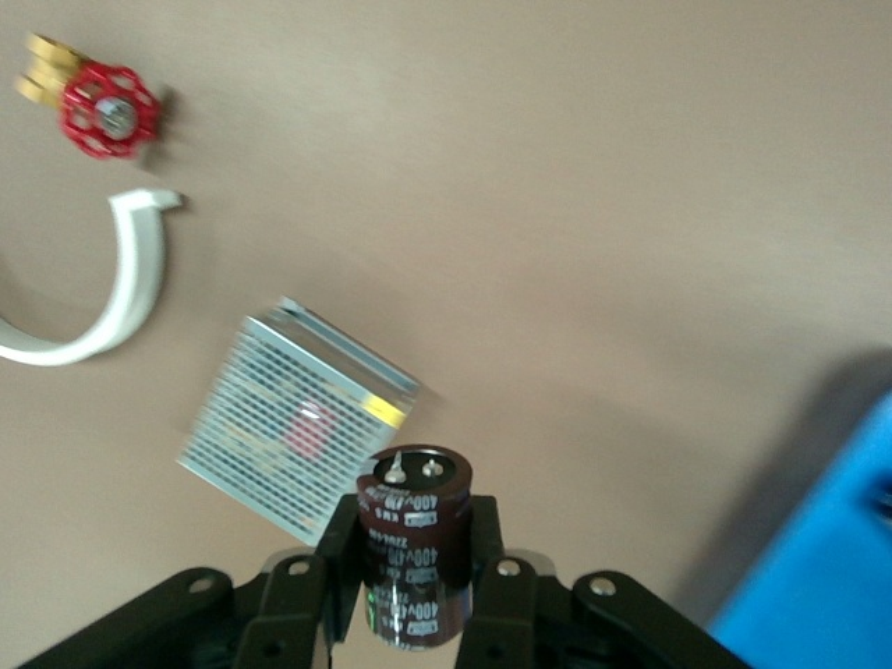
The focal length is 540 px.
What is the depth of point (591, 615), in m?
0.104
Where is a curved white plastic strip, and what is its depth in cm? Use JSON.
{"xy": [120, 287], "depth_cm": 31.9}
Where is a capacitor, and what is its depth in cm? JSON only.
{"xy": [413, 544], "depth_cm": 12.8}
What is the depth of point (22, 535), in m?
0.411
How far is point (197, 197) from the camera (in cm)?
32.4
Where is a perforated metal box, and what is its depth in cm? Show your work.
Position in the image: (300, 425)
Opposite edges: (241, 502), (346, 336)
Span in pixels = √((346 − 241)² + (502 − 336)²) = 196 px
True span ≈ 12.2 cm
Depth = focal length × true span ÷ span in pixels = 540 × 12.2 ÷ 196 = 33.6 cm
